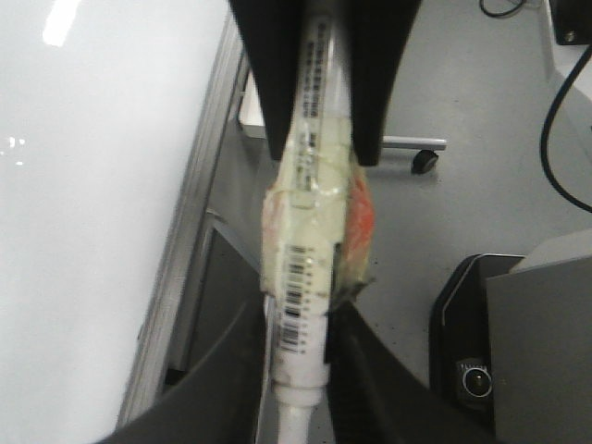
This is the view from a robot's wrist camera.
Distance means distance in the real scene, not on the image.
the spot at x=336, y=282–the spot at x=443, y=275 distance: 1056 mm.
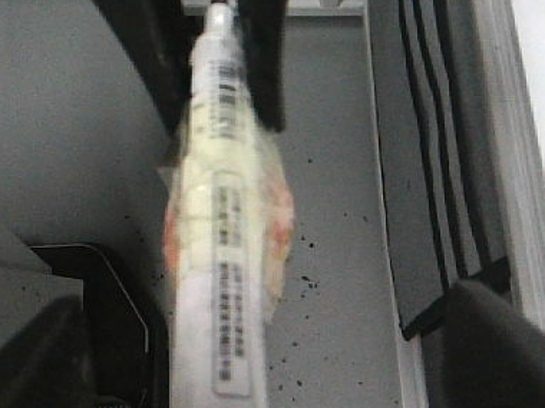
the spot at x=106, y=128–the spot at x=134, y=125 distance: 46 mm.
